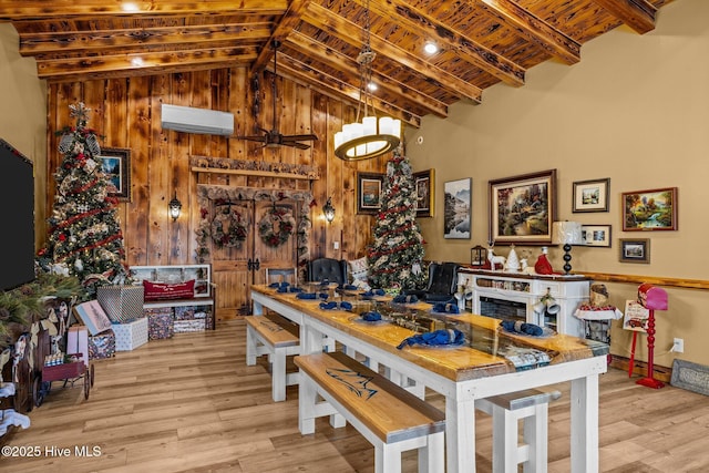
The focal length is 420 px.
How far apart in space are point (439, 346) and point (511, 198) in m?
4.62

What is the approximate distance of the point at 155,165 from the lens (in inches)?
264

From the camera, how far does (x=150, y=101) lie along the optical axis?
668cm

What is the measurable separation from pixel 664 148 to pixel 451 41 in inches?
104

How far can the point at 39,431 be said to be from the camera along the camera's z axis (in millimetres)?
2961

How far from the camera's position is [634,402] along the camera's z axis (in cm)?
357

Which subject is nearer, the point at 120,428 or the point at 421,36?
the point at 120,428

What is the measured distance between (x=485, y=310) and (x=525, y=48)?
139 inches

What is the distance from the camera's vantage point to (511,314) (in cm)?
551

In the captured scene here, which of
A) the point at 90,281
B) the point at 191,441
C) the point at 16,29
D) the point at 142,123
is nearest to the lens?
the point at 191,441

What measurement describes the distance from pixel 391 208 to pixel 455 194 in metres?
1.13

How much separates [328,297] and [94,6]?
11.9ft

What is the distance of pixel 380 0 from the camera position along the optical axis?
4.73 m

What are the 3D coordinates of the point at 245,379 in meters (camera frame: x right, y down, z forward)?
(-1.06, 1.38, 4.07)

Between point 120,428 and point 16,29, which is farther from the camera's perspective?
point 16,29

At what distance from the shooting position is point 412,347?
1.92 m

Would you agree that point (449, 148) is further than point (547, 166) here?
Yes

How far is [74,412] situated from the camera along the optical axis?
3301 mm

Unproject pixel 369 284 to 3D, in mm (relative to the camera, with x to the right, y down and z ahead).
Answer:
(275, 877, 7746)

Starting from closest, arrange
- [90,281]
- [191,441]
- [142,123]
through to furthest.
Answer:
[191,441] → [90,281] → [142,123]

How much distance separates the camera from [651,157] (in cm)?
434

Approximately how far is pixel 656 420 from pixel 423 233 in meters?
5.09

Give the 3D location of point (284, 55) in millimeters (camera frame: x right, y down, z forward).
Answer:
(-1141, -2928, 6824)
